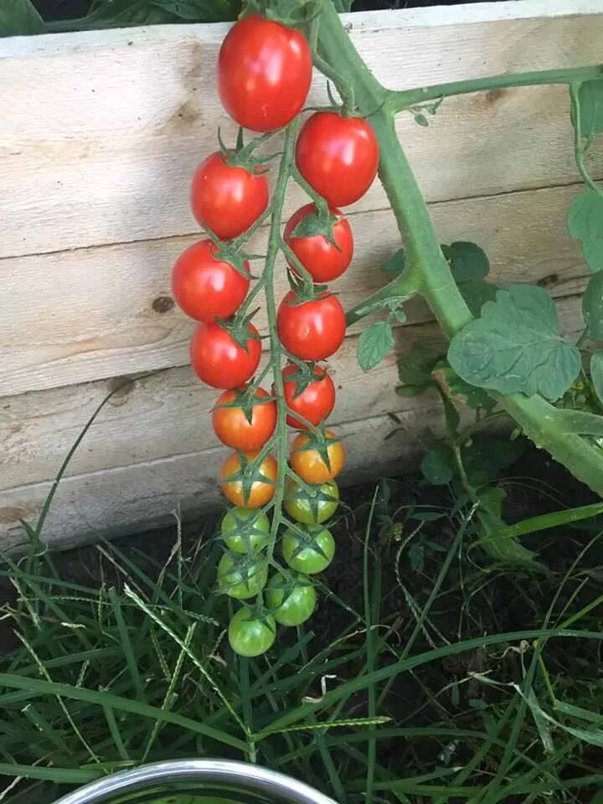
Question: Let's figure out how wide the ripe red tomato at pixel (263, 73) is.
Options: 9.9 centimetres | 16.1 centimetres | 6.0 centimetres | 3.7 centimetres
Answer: 3.7 centimetres

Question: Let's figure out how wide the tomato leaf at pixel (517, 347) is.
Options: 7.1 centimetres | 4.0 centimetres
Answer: 4.0 centimetres

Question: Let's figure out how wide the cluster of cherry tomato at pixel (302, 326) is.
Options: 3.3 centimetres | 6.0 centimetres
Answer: 6.0 centimetres

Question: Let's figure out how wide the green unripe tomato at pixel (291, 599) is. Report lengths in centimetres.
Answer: 1.9 centimetres

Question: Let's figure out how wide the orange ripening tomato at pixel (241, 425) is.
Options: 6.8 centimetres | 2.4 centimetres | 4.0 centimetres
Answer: 2.4 centimetres

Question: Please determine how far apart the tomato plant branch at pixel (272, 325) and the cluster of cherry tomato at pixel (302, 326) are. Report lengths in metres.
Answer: 0.011 metres

